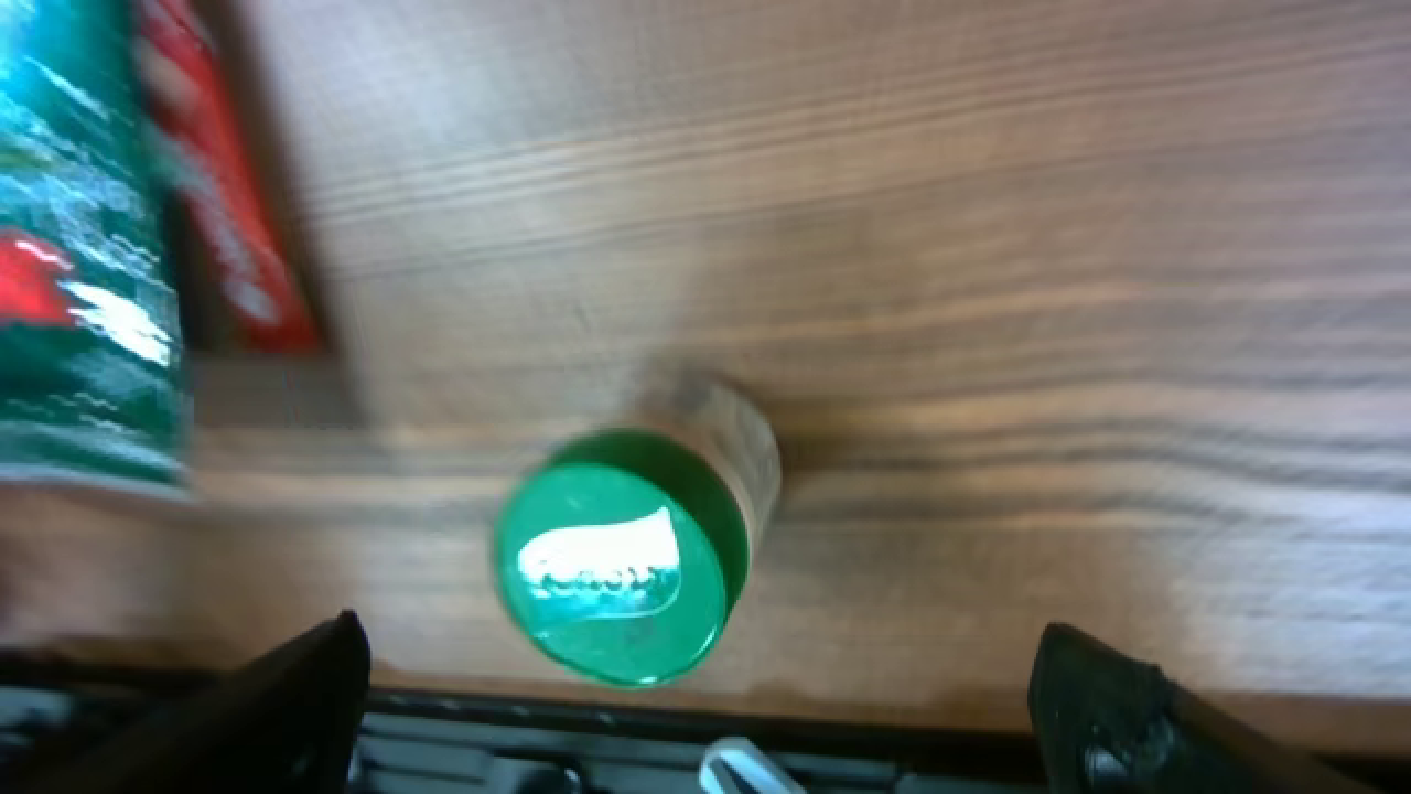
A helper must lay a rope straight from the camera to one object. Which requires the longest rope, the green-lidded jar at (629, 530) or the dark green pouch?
the dark green pouch
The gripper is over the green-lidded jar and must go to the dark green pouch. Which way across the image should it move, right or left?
left
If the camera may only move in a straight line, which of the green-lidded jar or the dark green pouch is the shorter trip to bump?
the green-lidded jar
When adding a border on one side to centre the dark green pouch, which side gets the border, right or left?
left
